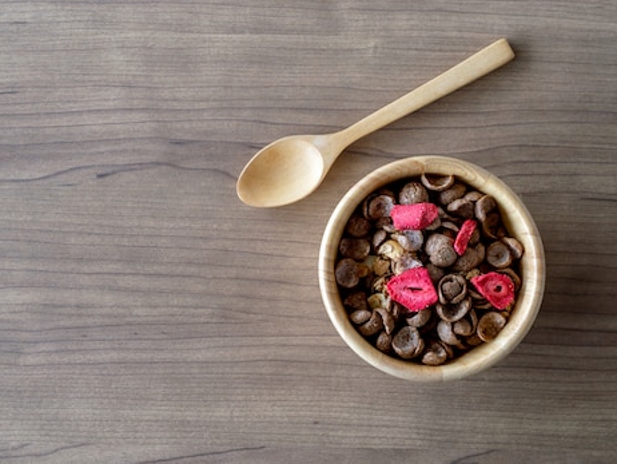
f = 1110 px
Question: Tell me how far into the scene the light wood spoon at x=321, y=151 sits, measured from the camera. A rough figure will do.
Answer: approximately 0.62 m

Question: What is the depth value of the spoon handle at x=429, y=91? A rough figure will do.
Answer: approximately 0.62 m

Question: What distance separates the red strawberry piece at x=413, y=289 from the camera? A rough figure will do.
Answer: approximately 0.59 m

Question: What is the depth value of point x=100, y=91? A rough figure will do.
Answer: approximately 0.65 m

